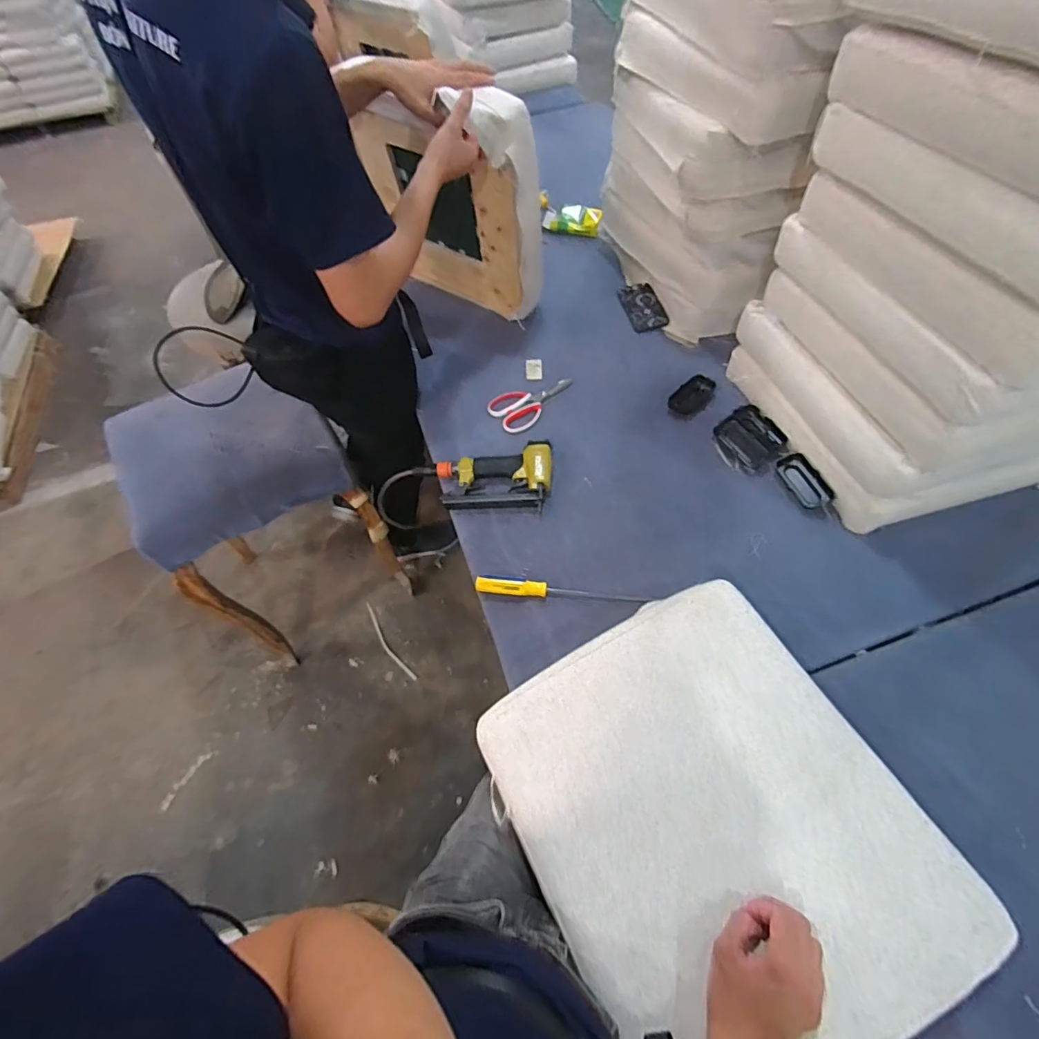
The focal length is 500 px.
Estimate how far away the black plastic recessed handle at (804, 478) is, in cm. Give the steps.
Opposite edges: (782, 457), (826, 509)
Actual size across the view ≈ 12.2 cm
Size in the image = √((826 − 782)² + (509 − 457)²) = 68 px
Distance from the camera = focal length × actual size ÷ size in the image = 500 × 12.2 ÷ 68 = 89.7 cm
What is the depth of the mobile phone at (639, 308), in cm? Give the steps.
Opposite edges: (630, 285), (653, 331)
Actual size across the view ≈ 12.6 cm
Size in the image = √((653 − 630)² + (331 − 285)²) = 51 px
Distance from the camera = focal length × actual size ÷ size in the image = 500 × 12.6 ÷ 51 = 123.5 cm
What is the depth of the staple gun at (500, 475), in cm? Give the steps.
Opposite edges: (436, 476), (553, 476)
Actual size across the view ≈ 21.9 cm
Size in the image = 553 − 436 = 117 px
Distance from the camera = focal length × actual size ÷ size in the image = 500 × 21.9 ÷ 117 = 93.6 cm
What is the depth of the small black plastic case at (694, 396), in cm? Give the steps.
Opposite edges: (710, 378), (674, 416)
Actual size across the view ≈ 10.9 cm
Size in the image = √((710 − 674)² + (416 − 378)²) = 52 px
Distance from the camera = focal length × actual size ÷ size in the image = 500 × 10.9 ÷ 52 = 104.8 cm
